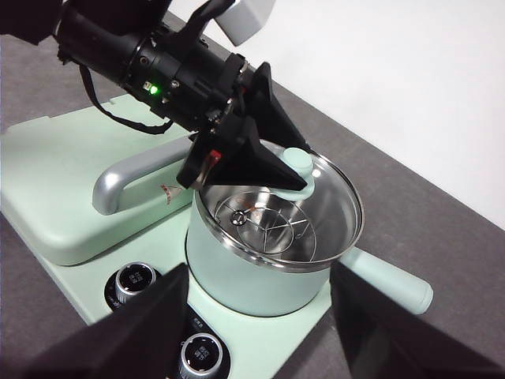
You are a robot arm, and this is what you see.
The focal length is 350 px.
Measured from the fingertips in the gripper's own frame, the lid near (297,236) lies 1.6 inches to the right, 4.3 inches down and 8.8 inches forward.
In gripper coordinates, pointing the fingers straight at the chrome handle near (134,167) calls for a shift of 4.4 inches to the left and 1.1 inches down.
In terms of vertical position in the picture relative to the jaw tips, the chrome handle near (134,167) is further up.
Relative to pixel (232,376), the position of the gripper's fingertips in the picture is higher.
